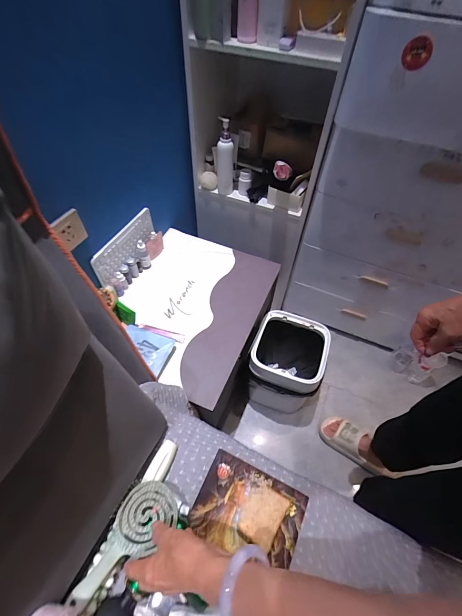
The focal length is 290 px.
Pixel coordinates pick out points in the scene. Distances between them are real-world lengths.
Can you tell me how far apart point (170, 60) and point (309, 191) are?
21.94 inches

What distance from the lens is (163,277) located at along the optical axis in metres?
0.891

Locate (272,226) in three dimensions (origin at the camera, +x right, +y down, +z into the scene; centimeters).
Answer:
(14.8, -28.7, 104.0)

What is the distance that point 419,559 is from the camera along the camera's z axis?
473mm

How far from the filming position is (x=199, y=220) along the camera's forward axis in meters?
1.147

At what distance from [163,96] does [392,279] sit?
2.742 ft

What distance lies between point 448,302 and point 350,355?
0.839 metres

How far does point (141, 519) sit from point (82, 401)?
20.2cm

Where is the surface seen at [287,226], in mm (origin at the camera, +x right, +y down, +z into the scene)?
(191, -279, 1004)

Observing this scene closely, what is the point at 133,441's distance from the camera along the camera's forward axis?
0.449m

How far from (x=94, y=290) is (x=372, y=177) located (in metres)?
0.732

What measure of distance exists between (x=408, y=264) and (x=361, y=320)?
315 mm

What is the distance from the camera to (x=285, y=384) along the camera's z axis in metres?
0.861

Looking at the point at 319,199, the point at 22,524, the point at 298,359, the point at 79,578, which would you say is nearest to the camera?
the point at 22,524

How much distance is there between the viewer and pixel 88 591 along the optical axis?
39.7 cm

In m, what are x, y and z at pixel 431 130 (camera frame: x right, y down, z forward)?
(0.430, -0.382, 0.634)

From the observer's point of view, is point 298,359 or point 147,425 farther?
point 298,359

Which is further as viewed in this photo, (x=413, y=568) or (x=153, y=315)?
(x=153, y=315)

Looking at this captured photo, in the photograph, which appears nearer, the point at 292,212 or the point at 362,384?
the point at 292,212

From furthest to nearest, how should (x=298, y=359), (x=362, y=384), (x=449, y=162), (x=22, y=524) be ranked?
(x=362, y=384)
(x=298, y=359)
(x=449, y=162)
(x=22, y=524)

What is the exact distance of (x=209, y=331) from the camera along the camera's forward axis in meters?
0.777

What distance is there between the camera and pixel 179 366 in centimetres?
71.7

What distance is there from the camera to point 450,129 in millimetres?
612
